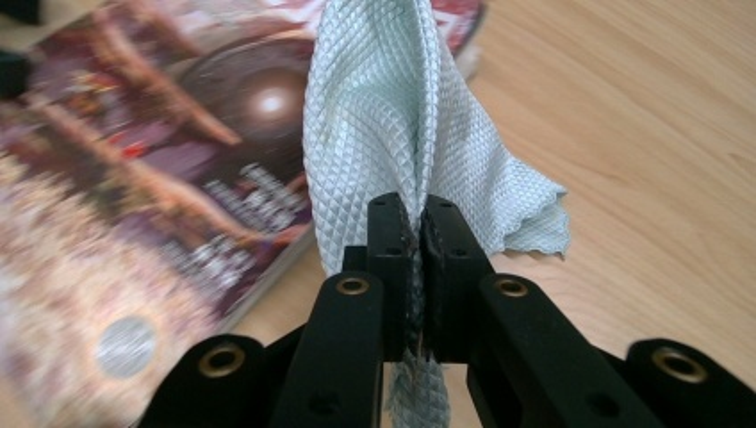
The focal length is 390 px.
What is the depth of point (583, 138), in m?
0.22
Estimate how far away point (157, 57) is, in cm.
21.1
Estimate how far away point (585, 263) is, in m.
0.20
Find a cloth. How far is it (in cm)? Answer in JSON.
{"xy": [402, 138], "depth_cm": 10.8}
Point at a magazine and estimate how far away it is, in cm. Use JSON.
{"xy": [156, 216], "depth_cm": 17.9}
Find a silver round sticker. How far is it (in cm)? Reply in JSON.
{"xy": [127, 343], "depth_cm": 16.3}
